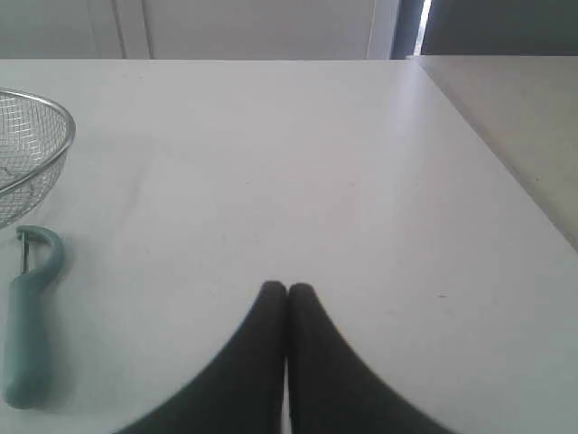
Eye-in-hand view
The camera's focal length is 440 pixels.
**Question:** Question for the scene: gripper goes 0.2m ahead in its facing direction — is the teal peeler at (27, 359) still beyond it? Return a boolean.
**Answer:** false

**Question:** Give the vertical distance between the gripper's pointing direction and the teal peeler at (27, 359) in the hand-mounted camera view.
**Answer:** down 0.11m

**Question:** What's the left-right separation from the fingertips to the teal peeler at (27, 359)?
**Answer:** left 0.15m

